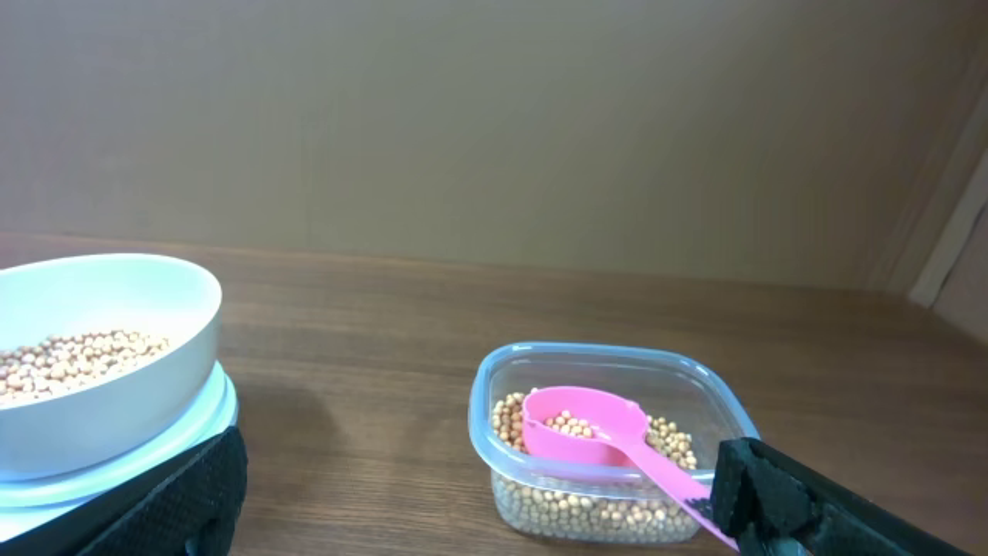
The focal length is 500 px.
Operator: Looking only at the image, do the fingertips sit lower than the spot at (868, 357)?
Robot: Yes.
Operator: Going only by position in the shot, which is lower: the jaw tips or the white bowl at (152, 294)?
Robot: In the shot, the jaw tips appear lower than the white bowl at (152, 294).
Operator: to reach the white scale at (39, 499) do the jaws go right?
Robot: No.
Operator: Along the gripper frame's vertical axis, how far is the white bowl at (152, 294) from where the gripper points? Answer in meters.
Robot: Move 0.088 meters down.
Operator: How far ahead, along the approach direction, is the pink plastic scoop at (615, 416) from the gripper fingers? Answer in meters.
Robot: 0.182 meters forward.
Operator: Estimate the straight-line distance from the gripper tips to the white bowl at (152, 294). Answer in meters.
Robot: About 0.356 meters.
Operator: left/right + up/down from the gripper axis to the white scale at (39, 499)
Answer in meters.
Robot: Move 0.218 meters left and 0.127 meters down.
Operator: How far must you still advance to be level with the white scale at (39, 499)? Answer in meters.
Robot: 0.101 meters along the approach axis.
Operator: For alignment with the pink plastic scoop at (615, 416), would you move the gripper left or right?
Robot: My answer: right.
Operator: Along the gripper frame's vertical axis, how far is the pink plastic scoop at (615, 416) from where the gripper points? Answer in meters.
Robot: You'd move 0.141 meters down.
